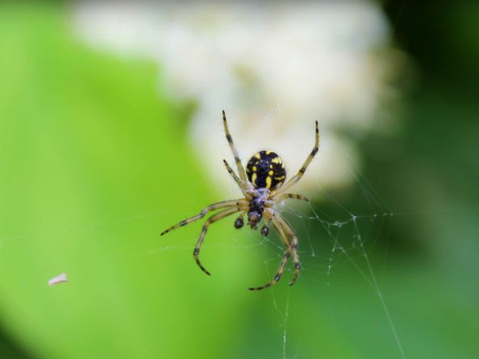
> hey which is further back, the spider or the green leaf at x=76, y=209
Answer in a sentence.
Comparing the spider with the green leaf at x=76, y=209, the object at greater depth is the spider.
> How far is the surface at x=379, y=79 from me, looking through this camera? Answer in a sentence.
The camera sees the surface at x=379, y=79 at a depth of 4.8 inches.
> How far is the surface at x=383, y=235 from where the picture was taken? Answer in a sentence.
The depth of the surface at x=383, y=235 is 4.9 inches.
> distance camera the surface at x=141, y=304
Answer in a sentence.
The range from the camera to the surface at x=141, y=304 is 4.2 inches.
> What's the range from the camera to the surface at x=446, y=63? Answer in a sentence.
Judging by eye, the surface at x=446, y=63 is 5.0 inches from the camera.
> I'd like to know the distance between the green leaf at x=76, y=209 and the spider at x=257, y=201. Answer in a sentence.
In the real scene, the green leaf at x=76, y=209 and the spider at x=257, y=201 are separated by 1.1 inches, point to point.
